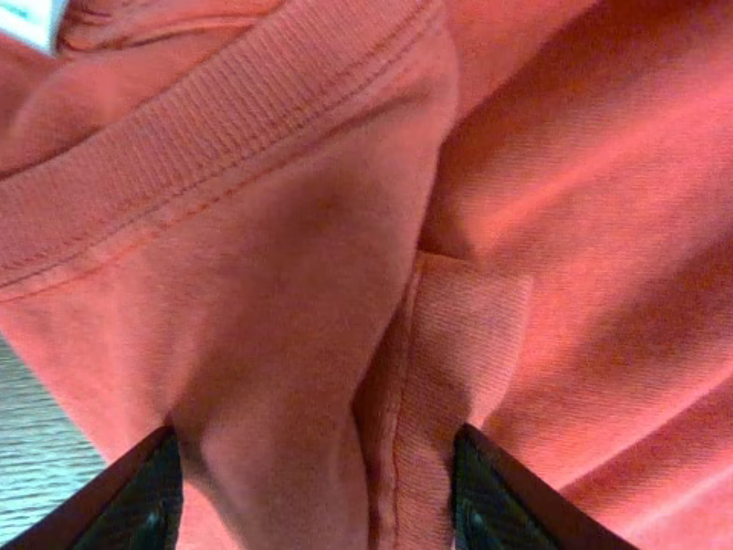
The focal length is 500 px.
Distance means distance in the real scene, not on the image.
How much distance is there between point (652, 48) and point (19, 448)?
6.75 inches

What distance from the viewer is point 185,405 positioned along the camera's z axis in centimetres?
9.6

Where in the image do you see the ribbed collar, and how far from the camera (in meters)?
[211,138], 0.086 meters

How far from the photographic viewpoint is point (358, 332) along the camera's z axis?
95 mm

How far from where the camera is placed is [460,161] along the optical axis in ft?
0.329

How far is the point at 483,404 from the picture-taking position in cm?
10.1

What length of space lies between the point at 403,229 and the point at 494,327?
27 millimetres

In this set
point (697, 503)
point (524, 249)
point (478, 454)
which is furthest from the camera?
point (697, 503)

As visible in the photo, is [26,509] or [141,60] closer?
[141,60]

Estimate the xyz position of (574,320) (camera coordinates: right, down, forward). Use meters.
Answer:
(0.044, 0.010, 0.110)

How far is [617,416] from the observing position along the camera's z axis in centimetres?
11.0

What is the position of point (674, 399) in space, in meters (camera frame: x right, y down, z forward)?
(0.066, 0.027, 0.113)

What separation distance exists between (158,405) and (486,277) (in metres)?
0.071

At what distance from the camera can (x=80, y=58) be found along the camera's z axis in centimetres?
8.4

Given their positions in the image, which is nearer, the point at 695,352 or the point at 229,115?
the point at 229,115

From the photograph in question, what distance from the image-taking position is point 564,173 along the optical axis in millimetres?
101

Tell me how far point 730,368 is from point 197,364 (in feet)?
0.370

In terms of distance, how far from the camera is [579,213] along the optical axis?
106 mm
